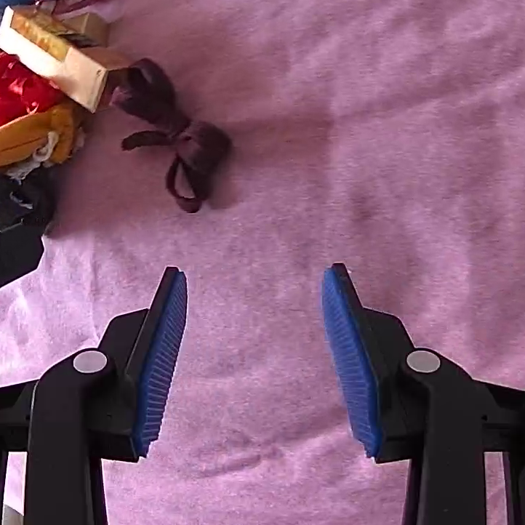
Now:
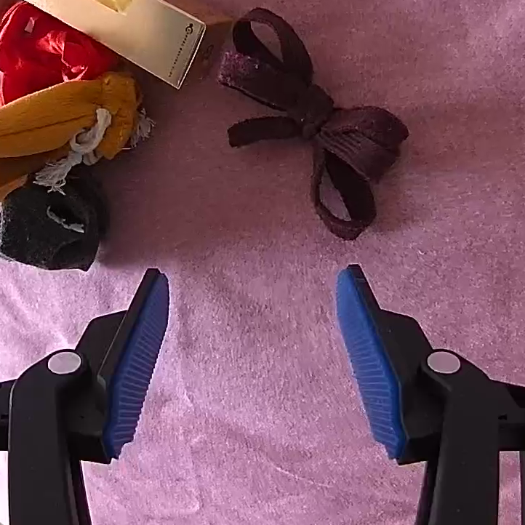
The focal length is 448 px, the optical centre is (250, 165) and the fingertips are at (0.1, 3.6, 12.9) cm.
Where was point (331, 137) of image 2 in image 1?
[179, 143]
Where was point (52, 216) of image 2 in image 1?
[13, 197]
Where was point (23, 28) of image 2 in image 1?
[2, 73]
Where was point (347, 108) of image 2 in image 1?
[193, 123]
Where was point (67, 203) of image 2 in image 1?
[24, 189]
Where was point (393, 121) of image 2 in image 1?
[216, 131]
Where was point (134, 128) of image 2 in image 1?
[74, 141]
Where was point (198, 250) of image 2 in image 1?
[106, 222]
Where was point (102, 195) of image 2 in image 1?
[52, 186]
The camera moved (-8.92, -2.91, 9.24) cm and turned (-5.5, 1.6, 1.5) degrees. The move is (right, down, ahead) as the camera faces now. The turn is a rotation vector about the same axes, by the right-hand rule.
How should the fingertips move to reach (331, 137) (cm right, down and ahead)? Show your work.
Same point in image 1: (179, 143)
Lens distortion: small
Corrected for the turn = (179, 143) rotated by (5.5, -1.6, -1.5) degrees = (164, 101)
Disparity in x = 164 − 331 = -167 px
Pixels from centre = 164 − 250 = -86 px
Depth = (focal length × move right − pixels from centre × move ahead) ÷ disparity = (448 × (-8.92) − (-86) × 9.24) ÷ (-167) = (-3996.16 − (-794.64)) ÷ (-167) = -3201.52 ÷ (-167) = 19.2 cm
Right of the camera = (x − centre x) × depth ÷ focal length = (331 − 250) × 19.2 ÷ 448 = 3.5 cm
Down from the camera = (y − centre y) × depth ÷ focal length = (137 − 165) × 19.2 ÷ 448 = -1.2 cm
Offset = (right, down, depth) − fingertips = (3.5, -1.2, 19.2) − (0.1, 3.6, 12.9) = (3.4, -4.8, 6.3) cm
Is that point where the fingertips would close? no
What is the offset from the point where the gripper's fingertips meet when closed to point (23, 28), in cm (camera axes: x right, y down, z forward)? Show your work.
Same point in image 1: (2, 73)
Lens distortion: too large to triangulate
Estimated depth ≈ 21.8 cm
Right of the camera ≈ -12.7 cm
Down from the camera ≈ -7.6 cm
Offset = (right, down, depth) − fingertips = (-12.7, -7.6, 21.8) − (0.1, 3.6, 12.9) = (-12.8, -11.2, 8.9) cm
Is that point where the fingertips would close? no
